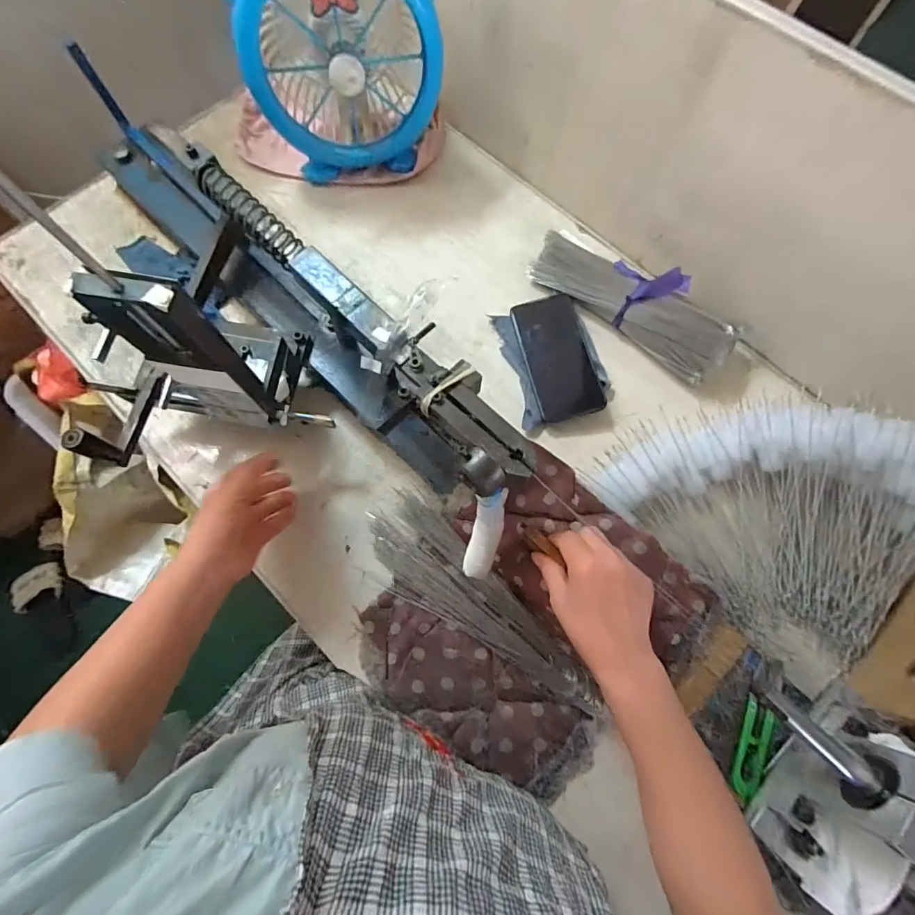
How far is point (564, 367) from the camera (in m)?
0.553
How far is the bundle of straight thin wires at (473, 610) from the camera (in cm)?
46.8
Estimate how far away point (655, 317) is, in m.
0.526
